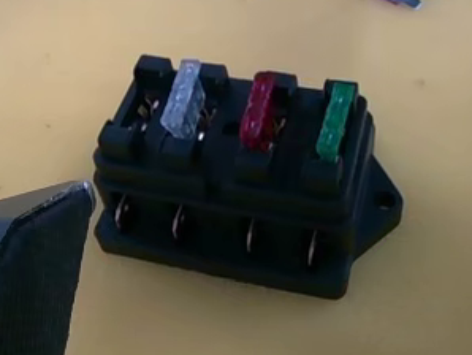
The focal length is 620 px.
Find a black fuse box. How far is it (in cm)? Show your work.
Location: (276, 217)
Edge pixels: (99, 144), (401, 203)
Apparent size = sqrt((401 - 99)**2 + (203 - 144)**2) = 308 px
Actual size ~ 7.3 cm
Distance = focal length * actual size / apparent size = 620 * 7.3 / 308 = 14.7 cm
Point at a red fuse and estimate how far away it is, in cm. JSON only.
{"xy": [258, 114], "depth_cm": 13.5}
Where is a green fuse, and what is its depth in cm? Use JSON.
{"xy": [344, 91], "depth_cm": 13.7}
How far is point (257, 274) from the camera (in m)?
0.144
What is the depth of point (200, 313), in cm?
14.9
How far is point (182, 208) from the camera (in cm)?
14.5
